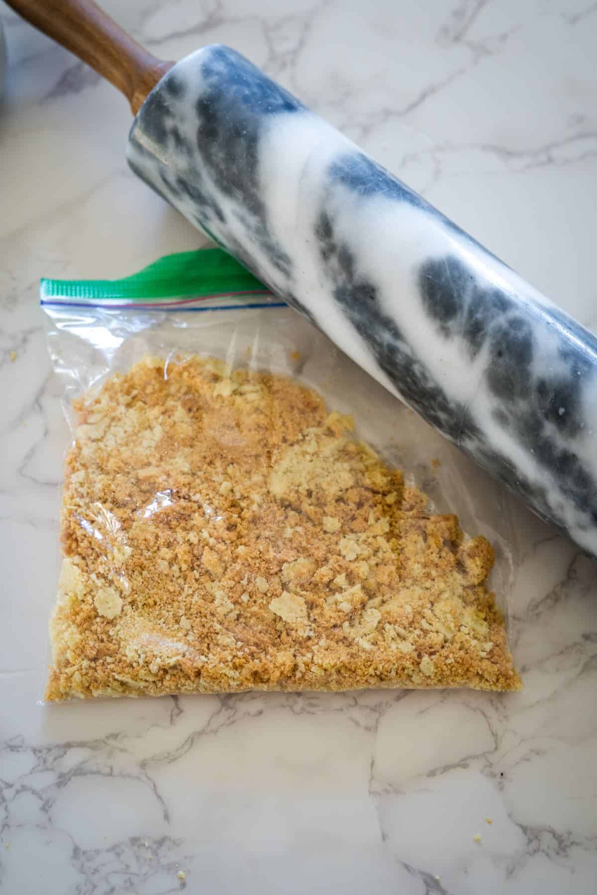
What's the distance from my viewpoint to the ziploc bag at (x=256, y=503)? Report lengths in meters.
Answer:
0.439 meters
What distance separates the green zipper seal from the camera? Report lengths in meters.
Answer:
0.476 meters
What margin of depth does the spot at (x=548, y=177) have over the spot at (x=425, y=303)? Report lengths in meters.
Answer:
0.081 meters
